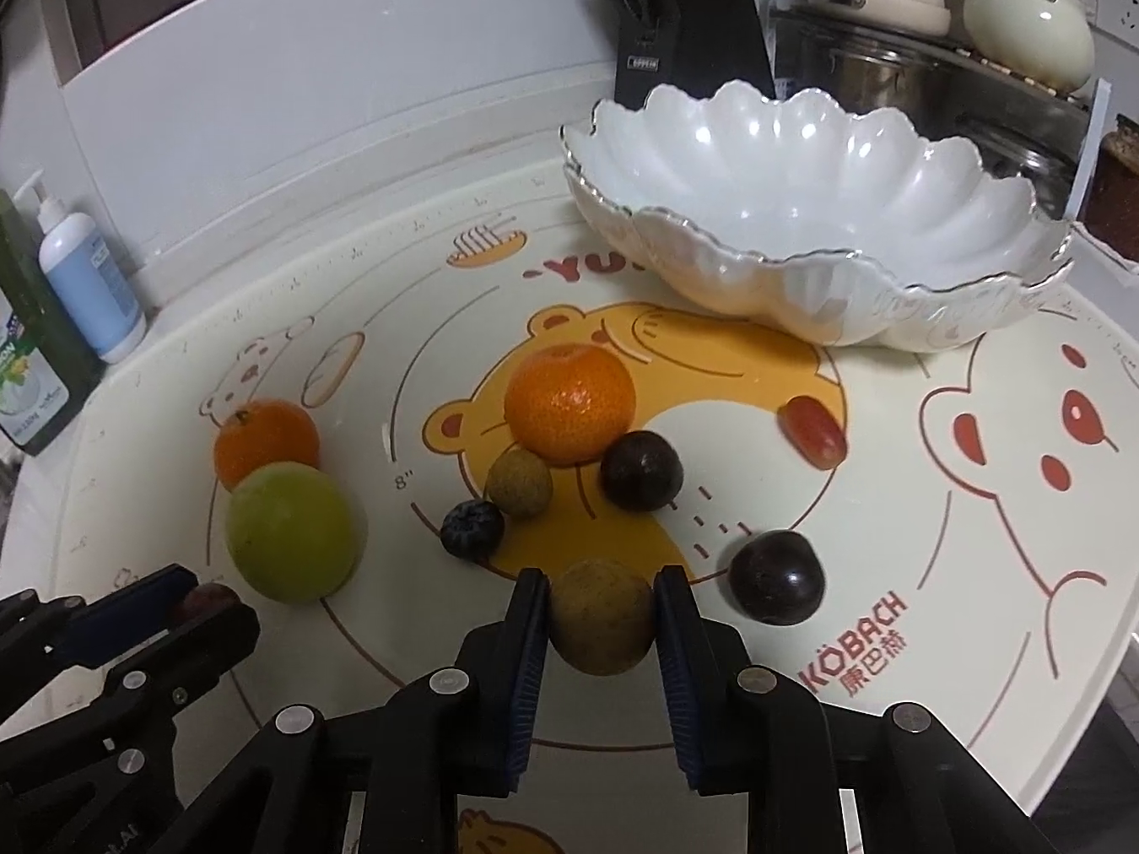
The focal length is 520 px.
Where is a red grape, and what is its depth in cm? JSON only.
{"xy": [812, 433], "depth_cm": 17.8}
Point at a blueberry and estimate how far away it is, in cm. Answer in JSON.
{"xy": [472, 528], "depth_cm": 16.2}
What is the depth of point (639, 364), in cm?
22.4
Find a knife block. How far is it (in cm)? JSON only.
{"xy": [686, 9], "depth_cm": 33.6}
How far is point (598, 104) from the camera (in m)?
0.274
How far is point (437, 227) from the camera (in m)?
0.333
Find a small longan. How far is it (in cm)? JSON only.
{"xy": [519, 483], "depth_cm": 16.9}
